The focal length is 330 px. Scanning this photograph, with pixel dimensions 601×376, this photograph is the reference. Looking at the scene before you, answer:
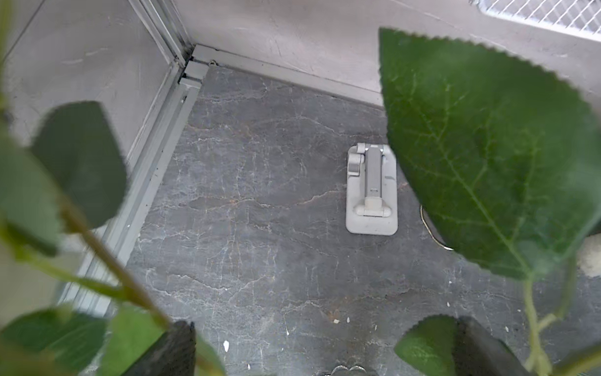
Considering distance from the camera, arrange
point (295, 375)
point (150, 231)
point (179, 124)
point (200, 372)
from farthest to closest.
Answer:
point (179, 124), point (150, 231), point (295, 375), point (200, 372)

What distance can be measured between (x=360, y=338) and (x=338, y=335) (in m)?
0.026

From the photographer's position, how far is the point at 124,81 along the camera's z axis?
1.478 feet

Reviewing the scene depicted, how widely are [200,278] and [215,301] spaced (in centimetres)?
3.2

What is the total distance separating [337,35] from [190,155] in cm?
24.8

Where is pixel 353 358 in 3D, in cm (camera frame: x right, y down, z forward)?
(6.4, 18.2, 40.0)

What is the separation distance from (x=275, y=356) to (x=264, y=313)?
45mm

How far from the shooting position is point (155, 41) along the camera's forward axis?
1.552 ft

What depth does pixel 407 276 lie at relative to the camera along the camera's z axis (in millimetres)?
417

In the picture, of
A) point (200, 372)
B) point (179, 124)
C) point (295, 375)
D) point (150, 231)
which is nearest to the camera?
point (200, 372)

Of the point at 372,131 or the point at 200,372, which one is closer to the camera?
the point at 200,372

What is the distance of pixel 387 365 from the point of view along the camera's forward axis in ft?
1.299

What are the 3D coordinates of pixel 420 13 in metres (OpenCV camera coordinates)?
(0.129, -0.176, 0.332)

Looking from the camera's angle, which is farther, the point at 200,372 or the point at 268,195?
the point at 268,195

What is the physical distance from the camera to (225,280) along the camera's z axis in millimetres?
426

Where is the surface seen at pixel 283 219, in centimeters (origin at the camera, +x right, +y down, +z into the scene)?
(-1.9, 3.7, 43.9)

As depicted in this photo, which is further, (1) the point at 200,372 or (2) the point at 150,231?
(2) the point at 150,231

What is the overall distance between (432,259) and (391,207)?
0.081m

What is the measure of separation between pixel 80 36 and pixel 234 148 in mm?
206

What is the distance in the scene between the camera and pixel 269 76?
19.39 inches

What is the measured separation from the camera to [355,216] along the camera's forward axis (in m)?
0.422

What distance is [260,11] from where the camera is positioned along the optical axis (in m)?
0.407

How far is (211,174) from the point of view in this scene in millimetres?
457
